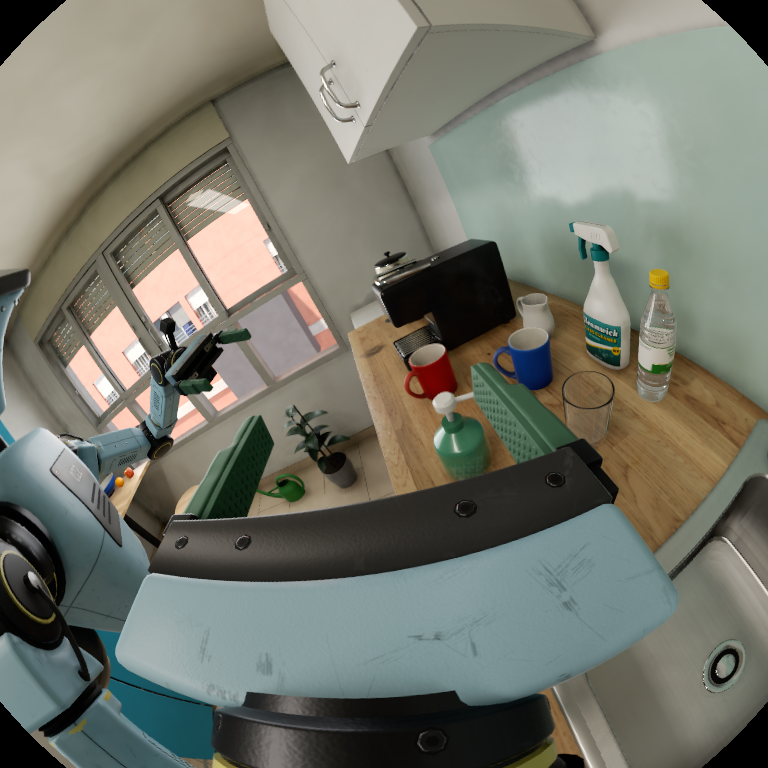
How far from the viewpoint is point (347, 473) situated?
5.664 ft

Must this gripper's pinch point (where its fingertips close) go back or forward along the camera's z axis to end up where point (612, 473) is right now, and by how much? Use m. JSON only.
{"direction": "forward", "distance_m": 0.172}

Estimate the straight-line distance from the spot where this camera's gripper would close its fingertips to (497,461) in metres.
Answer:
0.364

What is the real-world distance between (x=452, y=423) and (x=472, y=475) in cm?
9.2

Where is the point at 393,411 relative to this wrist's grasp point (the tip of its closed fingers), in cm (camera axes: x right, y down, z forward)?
(3.0, 4.9, 51.2)

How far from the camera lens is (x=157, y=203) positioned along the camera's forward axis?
1.099 m

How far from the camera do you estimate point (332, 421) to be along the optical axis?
1.980 meters

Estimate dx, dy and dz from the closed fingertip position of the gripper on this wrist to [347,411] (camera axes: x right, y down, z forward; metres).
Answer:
(-0.232, 0.170, 1.815)

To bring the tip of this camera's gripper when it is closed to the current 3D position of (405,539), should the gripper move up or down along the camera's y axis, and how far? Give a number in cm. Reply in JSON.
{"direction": "down", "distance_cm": 1.8}

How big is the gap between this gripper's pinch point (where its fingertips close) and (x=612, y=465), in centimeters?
39.6

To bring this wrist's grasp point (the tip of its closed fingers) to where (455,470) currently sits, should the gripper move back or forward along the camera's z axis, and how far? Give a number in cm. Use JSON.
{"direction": "forward", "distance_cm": 27.9}

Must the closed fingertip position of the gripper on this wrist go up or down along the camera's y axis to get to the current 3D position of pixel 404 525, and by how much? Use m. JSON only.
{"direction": "down", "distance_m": 0.016}

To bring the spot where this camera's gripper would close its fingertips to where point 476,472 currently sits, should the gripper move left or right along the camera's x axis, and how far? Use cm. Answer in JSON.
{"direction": "right", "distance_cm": 15.0}

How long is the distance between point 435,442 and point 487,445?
81 mm

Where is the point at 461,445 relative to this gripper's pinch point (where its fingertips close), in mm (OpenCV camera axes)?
(119, 75, 258)

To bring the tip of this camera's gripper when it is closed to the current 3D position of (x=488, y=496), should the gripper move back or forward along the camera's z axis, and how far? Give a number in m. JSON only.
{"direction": "back", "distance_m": 0.095}

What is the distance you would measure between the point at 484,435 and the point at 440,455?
72 mm

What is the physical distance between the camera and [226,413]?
1775 mm

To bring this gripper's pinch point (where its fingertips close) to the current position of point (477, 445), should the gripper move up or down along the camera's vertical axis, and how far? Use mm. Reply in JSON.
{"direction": "down", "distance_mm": 76}

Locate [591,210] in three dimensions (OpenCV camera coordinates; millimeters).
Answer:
(429, -359, 443)
